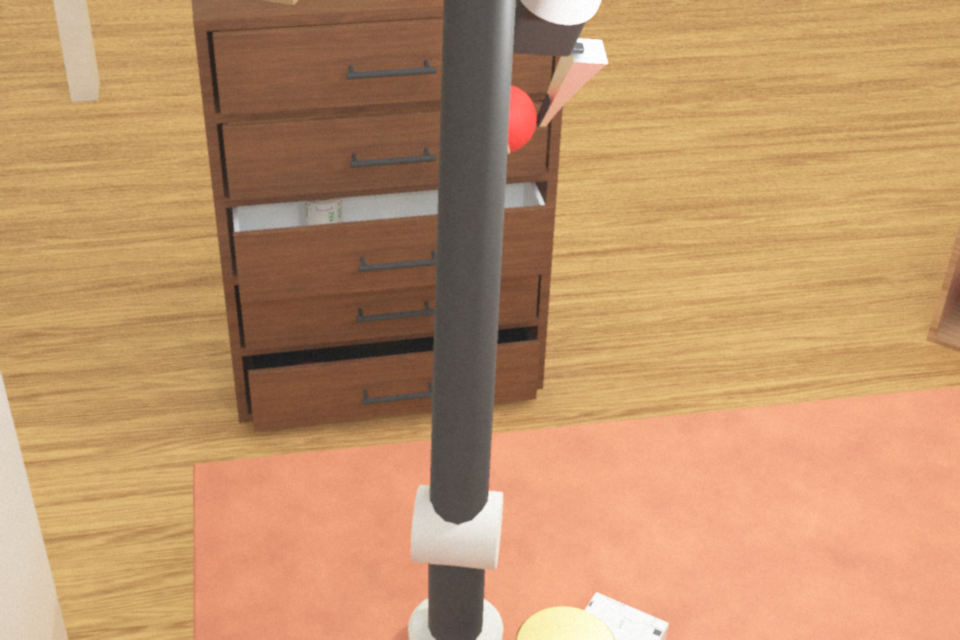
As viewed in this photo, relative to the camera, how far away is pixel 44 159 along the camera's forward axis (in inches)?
124.79

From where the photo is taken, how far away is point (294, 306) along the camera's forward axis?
226.8 cm

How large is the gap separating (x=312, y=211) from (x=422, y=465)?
95.7 centimetres

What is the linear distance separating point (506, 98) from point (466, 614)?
0.450 m

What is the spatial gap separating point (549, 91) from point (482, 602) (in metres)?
0.462

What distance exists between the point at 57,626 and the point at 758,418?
0.797 metres

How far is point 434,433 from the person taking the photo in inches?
39.46

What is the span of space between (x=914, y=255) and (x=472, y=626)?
6.929 ft

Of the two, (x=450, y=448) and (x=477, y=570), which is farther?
(x=477, y=570)

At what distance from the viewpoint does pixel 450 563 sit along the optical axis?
1042 millimetres

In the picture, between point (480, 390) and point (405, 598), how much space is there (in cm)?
31.0

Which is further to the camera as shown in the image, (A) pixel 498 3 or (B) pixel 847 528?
(B) pixel 847 528

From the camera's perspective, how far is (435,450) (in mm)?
1007

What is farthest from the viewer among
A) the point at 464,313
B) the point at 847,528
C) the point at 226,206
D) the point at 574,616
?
the point at 226,206

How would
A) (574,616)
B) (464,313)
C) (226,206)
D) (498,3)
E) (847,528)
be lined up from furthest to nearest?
(226,206), (847,528), (574,616), (464,313), (498,3)

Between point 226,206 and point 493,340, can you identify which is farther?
point 226,206

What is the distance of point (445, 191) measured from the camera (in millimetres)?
904

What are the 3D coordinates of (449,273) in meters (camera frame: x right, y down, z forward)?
(-0.022, -0.033, 0.930)

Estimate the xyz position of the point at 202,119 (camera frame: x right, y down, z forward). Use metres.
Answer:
(-0.718, -0.519, 3.353)

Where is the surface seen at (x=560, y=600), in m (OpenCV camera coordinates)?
(0.074, 0.259, 1.199)

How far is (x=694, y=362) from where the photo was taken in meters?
2.593

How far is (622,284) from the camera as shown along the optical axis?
9.202 ft

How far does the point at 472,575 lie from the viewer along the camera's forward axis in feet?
3.486
